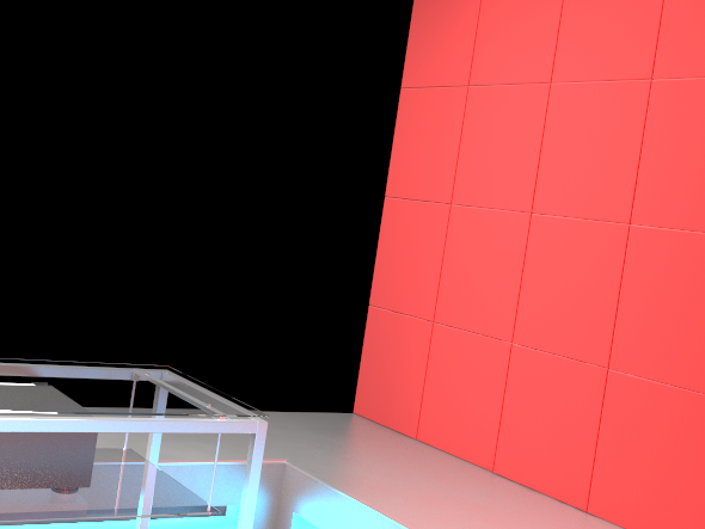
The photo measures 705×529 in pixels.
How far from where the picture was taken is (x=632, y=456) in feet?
11.4

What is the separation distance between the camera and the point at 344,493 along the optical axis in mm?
3432

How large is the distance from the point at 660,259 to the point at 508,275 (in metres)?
0.74

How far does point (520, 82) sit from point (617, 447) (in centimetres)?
147

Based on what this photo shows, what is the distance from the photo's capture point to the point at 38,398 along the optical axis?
213 centimetres

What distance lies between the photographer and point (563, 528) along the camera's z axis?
11.1ft

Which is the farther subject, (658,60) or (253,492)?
(658,60)

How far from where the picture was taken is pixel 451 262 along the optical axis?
4.38m

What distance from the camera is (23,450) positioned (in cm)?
217

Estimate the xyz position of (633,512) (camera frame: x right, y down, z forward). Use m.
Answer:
(0.92, 0.81, 3.45)

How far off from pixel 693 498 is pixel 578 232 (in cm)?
102

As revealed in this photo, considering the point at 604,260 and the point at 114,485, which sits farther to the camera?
the point at 604,260

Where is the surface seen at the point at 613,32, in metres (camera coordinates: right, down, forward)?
(0.93, -0.83, 3.73)

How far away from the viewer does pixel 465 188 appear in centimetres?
434

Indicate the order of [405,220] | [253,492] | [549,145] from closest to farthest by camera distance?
[253,492]
[549,145]
[405,220]

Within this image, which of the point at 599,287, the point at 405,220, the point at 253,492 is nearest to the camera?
the point at 253,492

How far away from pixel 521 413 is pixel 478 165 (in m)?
1.03

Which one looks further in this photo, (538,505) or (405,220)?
(405,220)

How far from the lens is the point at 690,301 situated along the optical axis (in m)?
3.33

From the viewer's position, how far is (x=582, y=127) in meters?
3.81

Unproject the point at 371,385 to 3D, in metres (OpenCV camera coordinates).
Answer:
(0.09, 0.54, 4.77)

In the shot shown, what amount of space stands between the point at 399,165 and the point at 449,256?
58cm

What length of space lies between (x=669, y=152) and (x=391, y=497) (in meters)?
1.46
